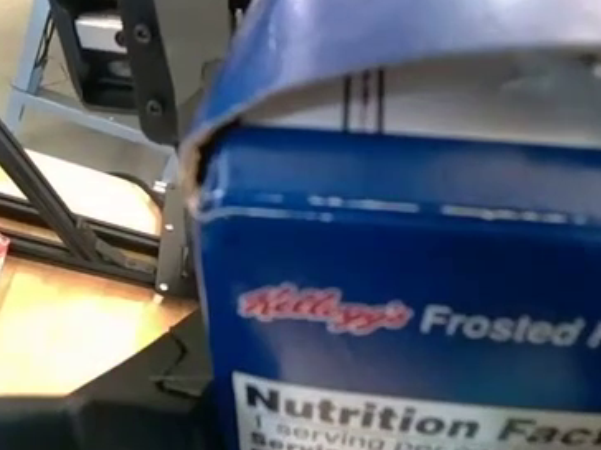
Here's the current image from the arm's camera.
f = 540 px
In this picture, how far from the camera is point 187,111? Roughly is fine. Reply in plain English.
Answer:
Point 187,111 lies at roughly 16 centimeters from the camera.
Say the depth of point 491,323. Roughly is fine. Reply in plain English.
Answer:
From where the picture was taken, point 491,323 is about 5 centimeters away.
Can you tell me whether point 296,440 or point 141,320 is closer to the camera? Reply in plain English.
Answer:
Looking at point 296,440 and point 141,320, the camera sits closer to point 296,440.
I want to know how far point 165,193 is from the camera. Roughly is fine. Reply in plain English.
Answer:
Relative to the camera, point 165,193 sits at a depth of 78 centimeters.
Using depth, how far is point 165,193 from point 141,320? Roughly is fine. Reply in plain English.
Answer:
As the crow flies, point 165,193 to point 141,320 is 22 centimeters.
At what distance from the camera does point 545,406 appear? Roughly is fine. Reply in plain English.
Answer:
The camera is separated from point 545,406 by 5 centimeters.
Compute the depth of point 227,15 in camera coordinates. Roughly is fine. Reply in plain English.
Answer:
Along the camera's viewing axis, point 227,15 is 15 centimeters out.
